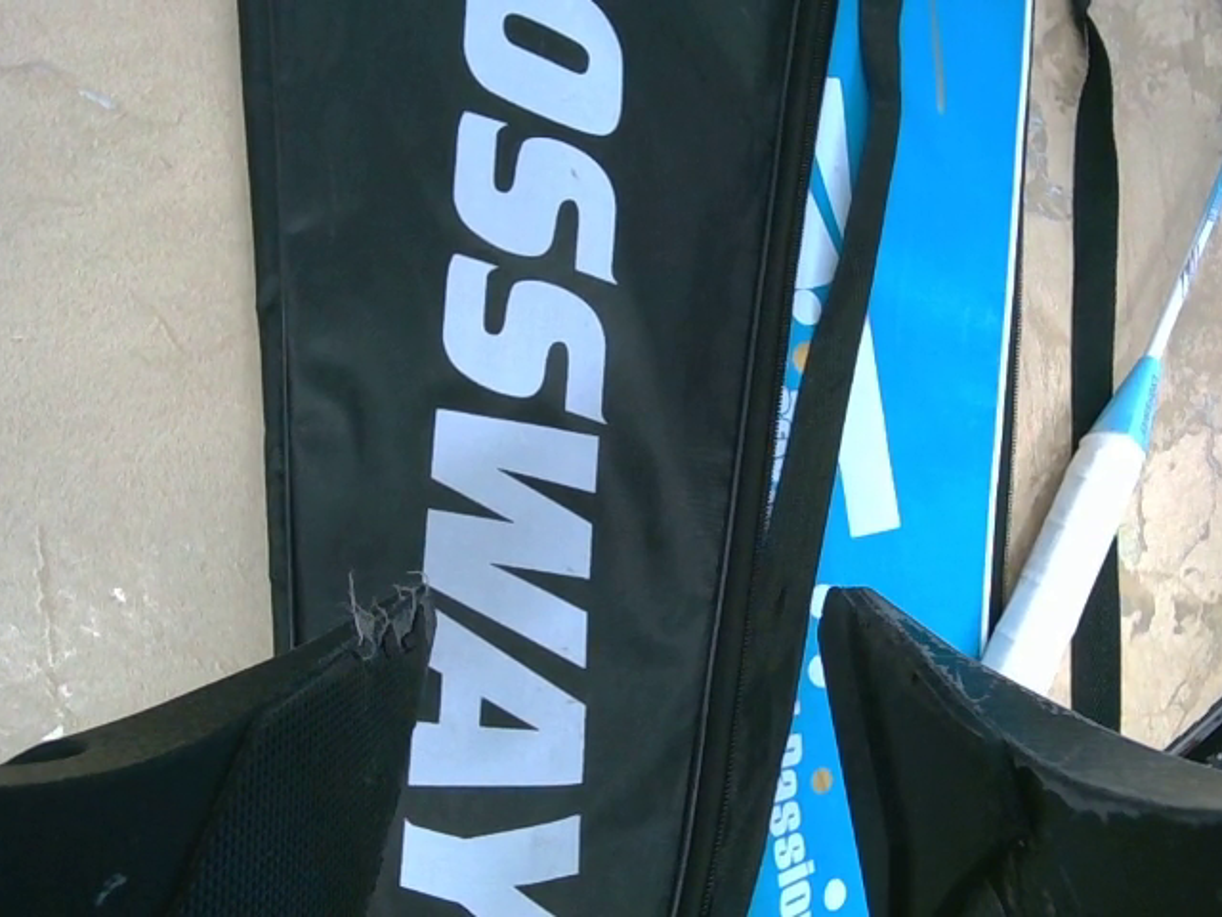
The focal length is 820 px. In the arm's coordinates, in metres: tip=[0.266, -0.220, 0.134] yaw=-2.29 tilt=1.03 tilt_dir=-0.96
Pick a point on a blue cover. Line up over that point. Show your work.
Blue cover: pixel (915, 491)
Going straight down, the gripper lands at: (534, 601)
Gap right in the image ≈ 0.146 m
Gap up in the image ≈ 0.040 m
Image right, in the arm's axes = (cos(yaw), sin(yaw)) = (cos(-2.29), sin(-2.29)) = (-0.659, -0.752)
Image up, in the arm's axes = (-sin(yaw), cos(yaw)) = (0.752, -0.659)
Move = gap right × image right + gap up × image up = 0.146 × (-0.659, -0.752) + 0.040 × (0.752, -0.659) = (-0.066, -0.136) m
Target = tip + move = (0.266, -0.220) + (-0.066, -0.136) = (0.200, -0.356) m
Distance to move = √((-0.066)² + (-0.136)²) = 0.151 m
Already lined up (within 0.02 m)? 0.151 ≥ 0.02, so no
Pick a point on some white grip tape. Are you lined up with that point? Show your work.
White grip tape: pixel (1032, 635)
Going straight down, the gripper lands at: (534, 601)
Gap right in the image ≈ 0.185 m
Gap up in the image ≈ -0.014 m
Image right, in the arm's axes = (cos(yaw), sin(yaw)) = (cos(-2.29), sin(-2.29)) = (-0.659, -0.752)
Image up, in the arm's axes = (-sin(yaw), cos(yaw)) = (0.752, -0.659)
Move = gap right × image right + gap up × image up = 0.185 × (-0.659, -0.752) + (-0.014) × (0.752, -0.659) = (-0.132, -0.130) m
Target = tip + move = (0.266, -0.220) + (-0.132, -0.130) = (0.134, -0.350) m
Distance to move = √((-0.132)² + (-0.130)²) = 0.185 m
Lined up (within 0.02 m)? 0.185 ≥ 0.02, so no
